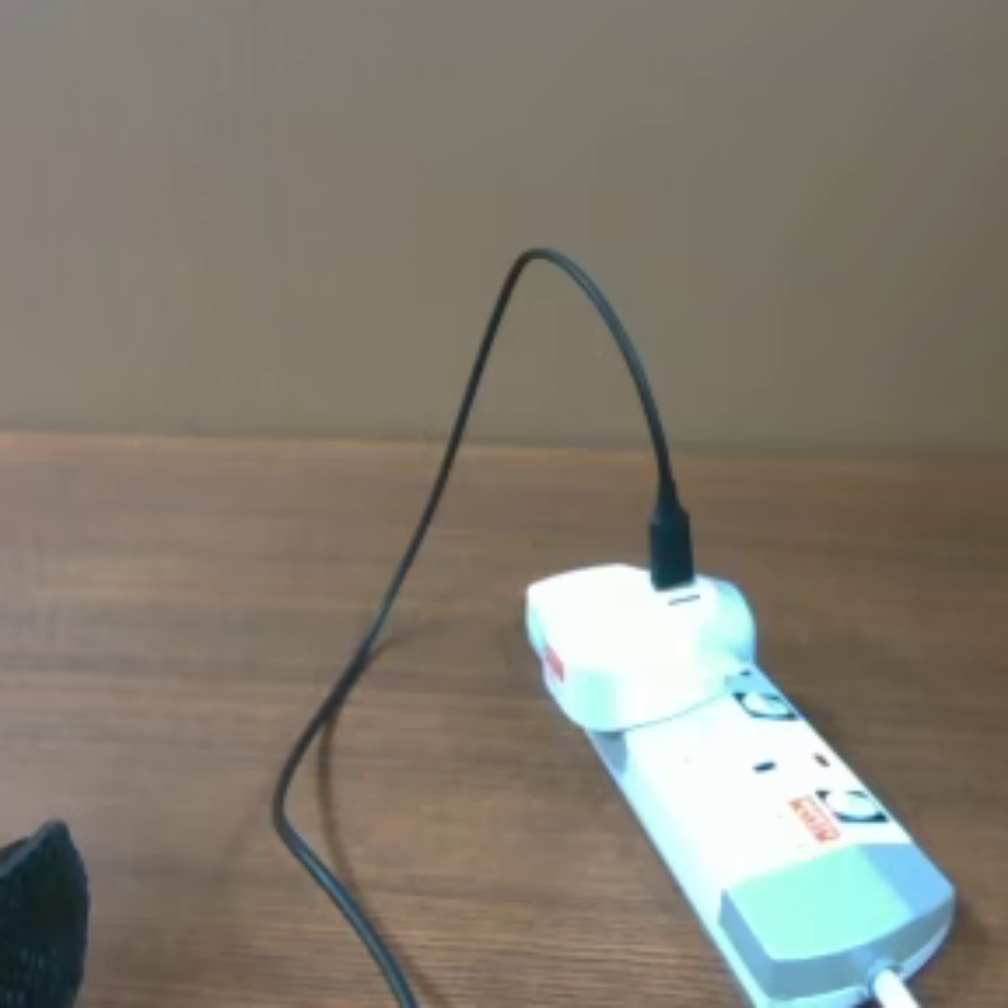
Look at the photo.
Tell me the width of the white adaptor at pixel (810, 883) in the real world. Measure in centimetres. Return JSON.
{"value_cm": 6.3}

